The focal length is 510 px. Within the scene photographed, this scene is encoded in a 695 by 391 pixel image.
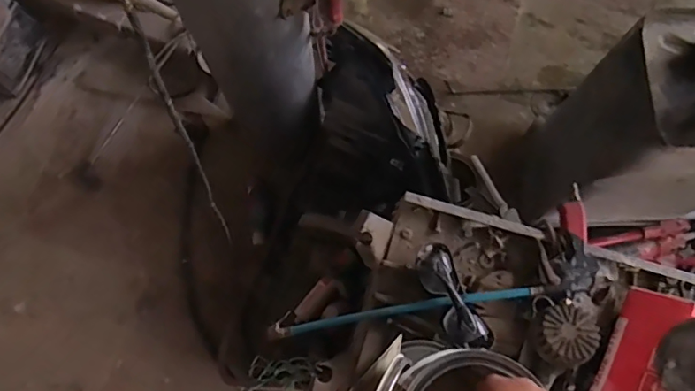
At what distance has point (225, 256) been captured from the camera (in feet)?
4.472

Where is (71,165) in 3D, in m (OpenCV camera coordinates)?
(-0.793, -0.085, 1.464)

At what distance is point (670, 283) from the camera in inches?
26.75

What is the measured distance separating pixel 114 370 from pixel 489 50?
1.403 m

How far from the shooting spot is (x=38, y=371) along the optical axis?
134.3 cm

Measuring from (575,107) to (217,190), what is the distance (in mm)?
948

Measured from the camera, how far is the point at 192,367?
1.303 m

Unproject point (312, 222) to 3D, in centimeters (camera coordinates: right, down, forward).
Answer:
(-8.8, 6.8, 128.9)

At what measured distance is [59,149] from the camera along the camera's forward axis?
1.466 m

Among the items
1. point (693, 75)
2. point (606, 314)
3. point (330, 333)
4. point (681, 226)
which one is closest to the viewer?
point (606, 314)

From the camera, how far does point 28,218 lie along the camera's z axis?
4.674 feet

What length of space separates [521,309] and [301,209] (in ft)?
2.792

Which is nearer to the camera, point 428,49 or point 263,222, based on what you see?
point 263,222

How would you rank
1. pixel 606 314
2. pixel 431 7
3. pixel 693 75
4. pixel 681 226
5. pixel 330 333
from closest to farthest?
pixel 606 314
pixel 693 75
pixel 330 333
pixel 681 226
pixel 431 7

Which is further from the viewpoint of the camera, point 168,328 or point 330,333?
point 168,328

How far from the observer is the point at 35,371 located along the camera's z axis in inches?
52.88

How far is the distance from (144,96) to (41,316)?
652mm

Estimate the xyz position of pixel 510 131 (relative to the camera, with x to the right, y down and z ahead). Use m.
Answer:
(0.477, -0.188, 1.492)

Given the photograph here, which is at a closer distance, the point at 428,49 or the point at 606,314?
the point at 606,314

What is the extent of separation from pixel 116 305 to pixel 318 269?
0.585 meters

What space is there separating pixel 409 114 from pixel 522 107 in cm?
57.6

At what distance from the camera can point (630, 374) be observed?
0.593m

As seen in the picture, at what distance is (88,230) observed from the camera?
141.8cm
